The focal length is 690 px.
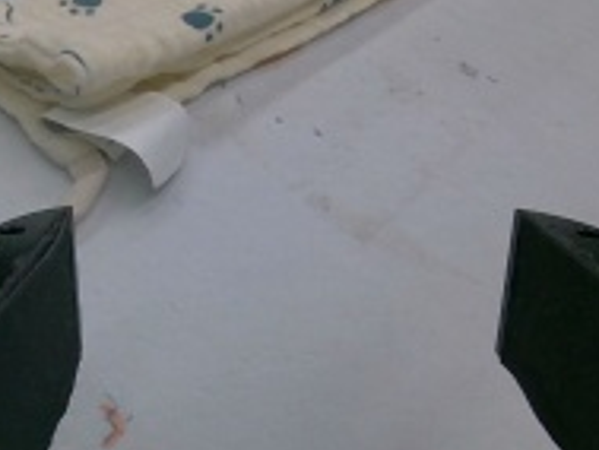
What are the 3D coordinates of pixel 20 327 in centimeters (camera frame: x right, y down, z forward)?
(-3.2, 1.2, 7.6)

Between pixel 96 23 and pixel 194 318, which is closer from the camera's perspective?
pixel 194 318

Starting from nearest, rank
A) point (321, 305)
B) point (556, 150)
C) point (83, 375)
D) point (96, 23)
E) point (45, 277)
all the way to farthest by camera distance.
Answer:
point (45, 277), point (83, 375), point (321, 305), point (96, 23), point (556, 150)

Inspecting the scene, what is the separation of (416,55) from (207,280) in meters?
0.137

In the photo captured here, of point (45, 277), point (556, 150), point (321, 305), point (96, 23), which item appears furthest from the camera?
point (556, 150)

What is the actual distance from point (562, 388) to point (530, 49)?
0.741ft

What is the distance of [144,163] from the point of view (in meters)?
0.196

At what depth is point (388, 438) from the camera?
169 millimetres

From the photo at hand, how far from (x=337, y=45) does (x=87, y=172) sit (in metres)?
0.116

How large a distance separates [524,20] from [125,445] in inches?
9.49

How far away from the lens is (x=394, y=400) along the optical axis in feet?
0.578

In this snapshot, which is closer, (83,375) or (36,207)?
(83,375)

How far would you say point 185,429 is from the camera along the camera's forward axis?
0.531ft

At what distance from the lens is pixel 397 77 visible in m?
0.263

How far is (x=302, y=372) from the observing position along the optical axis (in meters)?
0.177

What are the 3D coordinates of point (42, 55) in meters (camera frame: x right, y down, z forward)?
(-0.076, -0.050, 0.196)

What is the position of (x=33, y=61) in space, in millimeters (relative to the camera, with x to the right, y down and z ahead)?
(-79, -49, 197)

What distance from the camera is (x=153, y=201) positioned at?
206 mm

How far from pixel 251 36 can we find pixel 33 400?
0.190 metres

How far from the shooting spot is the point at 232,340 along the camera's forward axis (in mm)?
179

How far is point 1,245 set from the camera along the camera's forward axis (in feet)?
0.284

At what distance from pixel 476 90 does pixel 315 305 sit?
0.395ft
